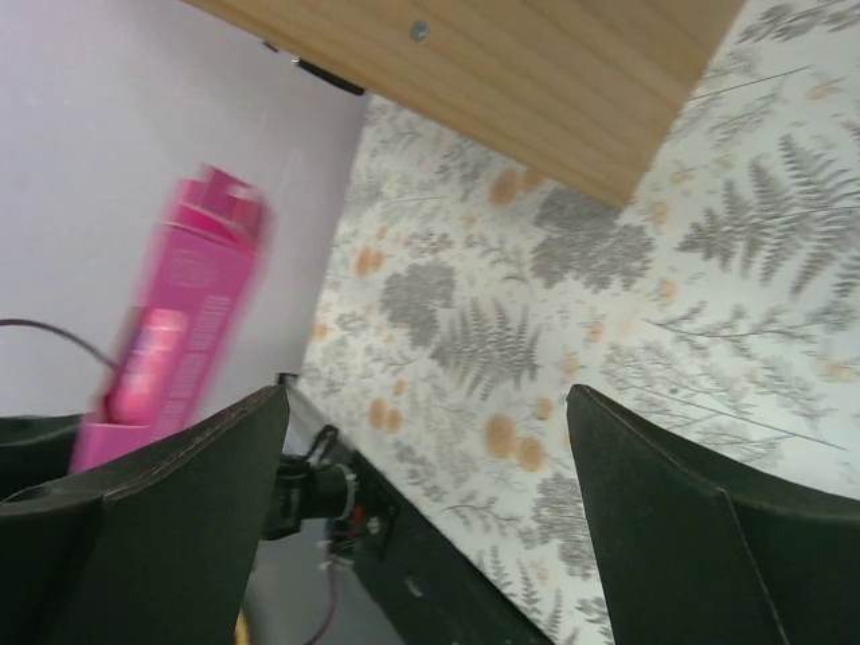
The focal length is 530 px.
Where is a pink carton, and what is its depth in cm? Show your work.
Position in the image: (207, 245)
Opposite edges: (134, 316), (219, 349)
Span in pixels = sqrt((219 - 134)^2 + (349 - 316)^2) = 91 px
Real span ≈ 3.0 cm
Depth = focal length * real span / span in pixels = 530 * 3.0 / 91 = 17.5 cm
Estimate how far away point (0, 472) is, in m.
0.259
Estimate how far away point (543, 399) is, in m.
0.433
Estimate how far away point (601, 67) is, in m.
0.325
